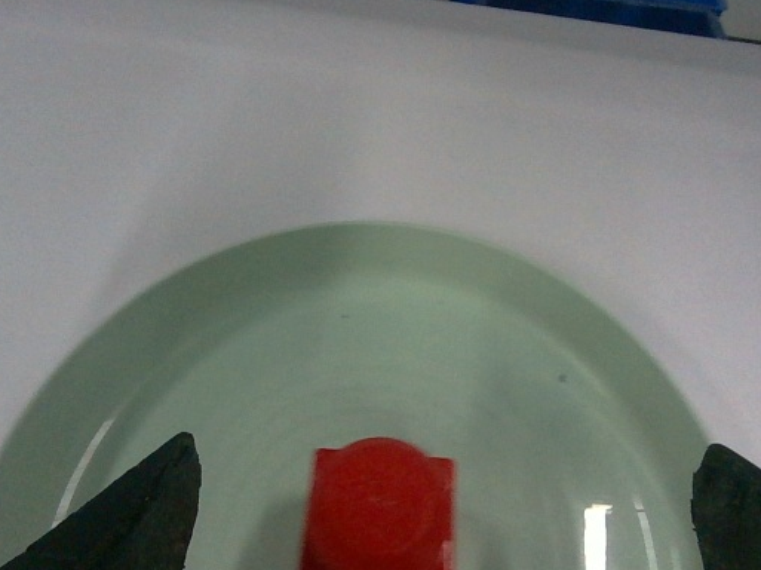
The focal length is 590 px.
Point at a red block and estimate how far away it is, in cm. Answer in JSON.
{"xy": [376, 529], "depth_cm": 9.8}
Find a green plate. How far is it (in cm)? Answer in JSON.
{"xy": [205, 367], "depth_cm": 17.0}
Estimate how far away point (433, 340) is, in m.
0.180
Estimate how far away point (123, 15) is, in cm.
27.5
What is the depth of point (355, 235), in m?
0.183
